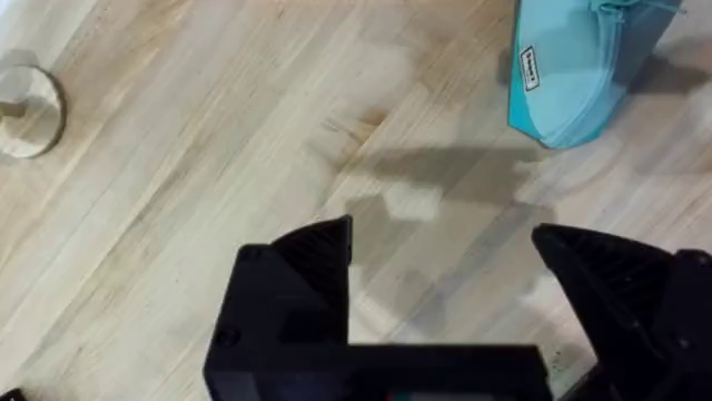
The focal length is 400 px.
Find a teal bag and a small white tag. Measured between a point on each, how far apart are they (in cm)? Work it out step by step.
Teal bag: at (584, 42), depth ≈ 28.0 cm
Small white tag: at (527, 57), depth ≈ 32.2 cm
Offset across the image ≈ 2.2 cm
Depth offset = 32.2 - 28.0 = 4.2 cm
Total distance = sqrt(offset across the image^2 + depth offset^2) = sqrt(2.2^2 + 4.2^2) = 4.7 cm
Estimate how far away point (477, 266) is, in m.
0.38
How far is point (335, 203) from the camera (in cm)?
39.6
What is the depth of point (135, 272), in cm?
43.8
